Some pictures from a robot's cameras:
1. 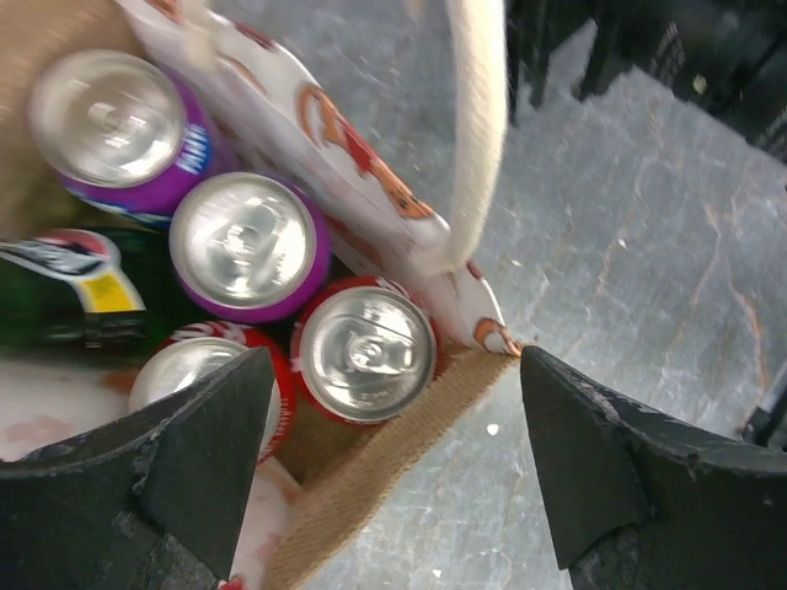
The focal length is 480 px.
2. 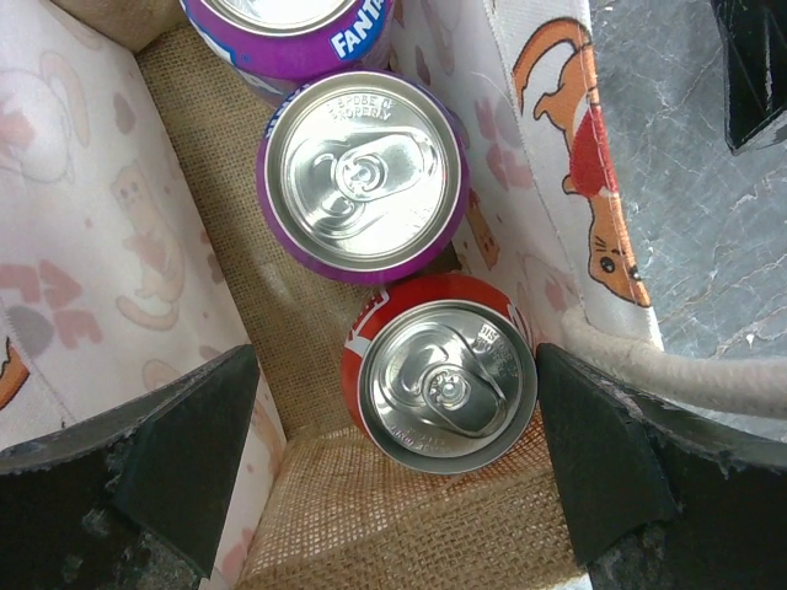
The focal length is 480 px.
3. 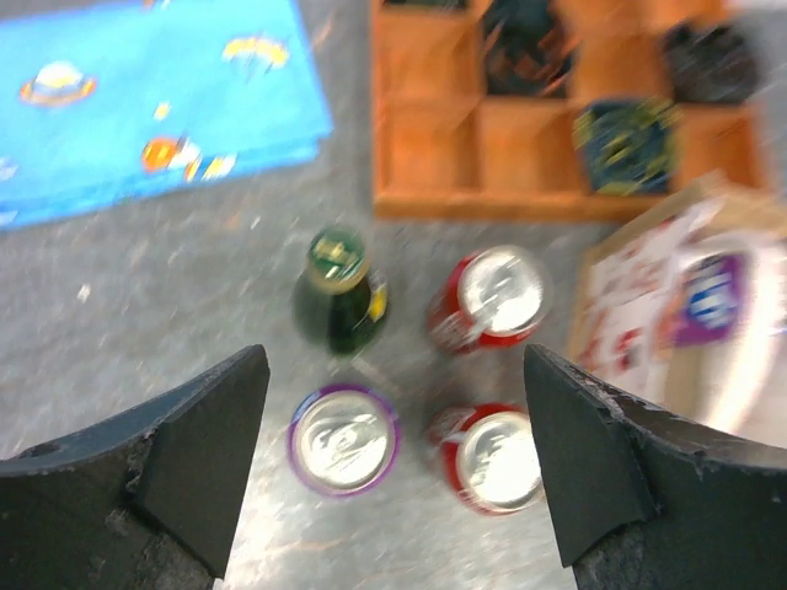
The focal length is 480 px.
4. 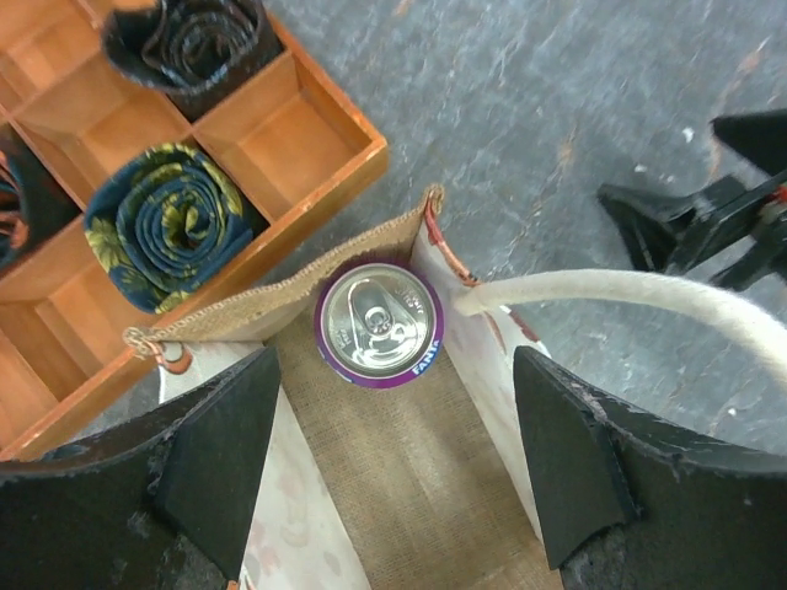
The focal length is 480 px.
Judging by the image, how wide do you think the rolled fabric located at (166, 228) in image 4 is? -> 8.9 cm.
